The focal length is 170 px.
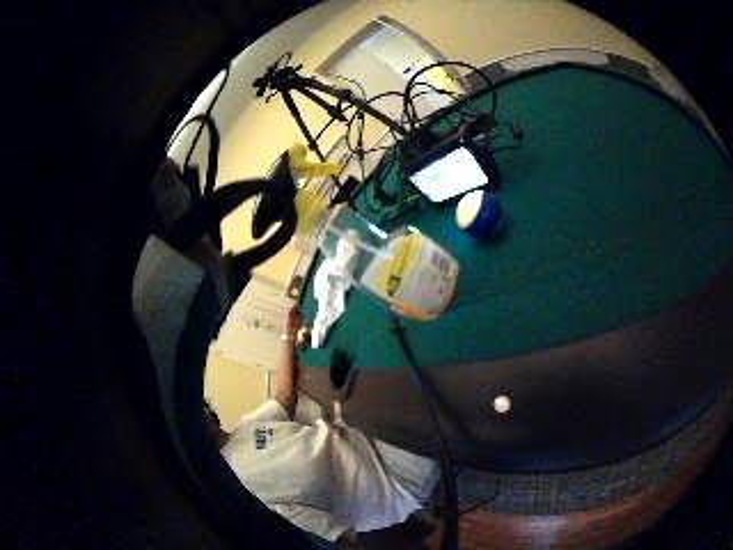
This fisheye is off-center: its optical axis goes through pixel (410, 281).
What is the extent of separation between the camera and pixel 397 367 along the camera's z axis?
7.36 inches

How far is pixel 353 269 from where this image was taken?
0.498 feet

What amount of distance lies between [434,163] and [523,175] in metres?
0.138

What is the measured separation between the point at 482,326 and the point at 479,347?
17 millimetres

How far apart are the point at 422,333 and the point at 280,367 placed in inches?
31.66

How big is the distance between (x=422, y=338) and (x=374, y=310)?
20.6 centimetres

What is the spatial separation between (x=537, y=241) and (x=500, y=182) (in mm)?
136

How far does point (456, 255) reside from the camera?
244mm

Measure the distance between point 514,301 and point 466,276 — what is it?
10.1 cm

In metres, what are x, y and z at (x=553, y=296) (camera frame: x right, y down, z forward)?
(0.099, 0.011, 0.098)

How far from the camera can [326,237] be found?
135mm

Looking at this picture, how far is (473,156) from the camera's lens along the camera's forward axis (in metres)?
0.200

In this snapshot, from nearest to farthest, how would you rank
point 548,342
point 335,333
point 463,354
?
point 548,342 → point 463,354 → point 335,333

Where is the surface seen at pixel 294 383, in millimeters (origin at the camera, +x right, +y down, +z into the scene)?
(-519, 460, 605)

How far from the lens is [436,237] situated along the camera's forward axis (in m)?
0.298

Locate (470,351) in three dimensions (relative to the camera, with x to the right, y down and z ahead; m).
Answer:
(0.049, 0.057, 0.130)

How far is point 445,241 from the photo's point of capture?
0.275m

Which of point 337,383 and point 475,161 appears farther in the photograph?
point 337,383

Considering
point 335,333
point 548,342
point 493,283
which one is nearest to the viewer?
point 548,342

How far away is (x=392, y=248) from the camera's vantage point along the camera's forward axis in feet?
0.532

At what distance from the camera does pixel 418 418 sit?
0.468 feet

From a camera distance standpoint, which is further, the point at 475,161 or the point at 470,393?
the point at 475,161

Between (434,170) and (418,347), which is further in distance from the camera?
(434,170)
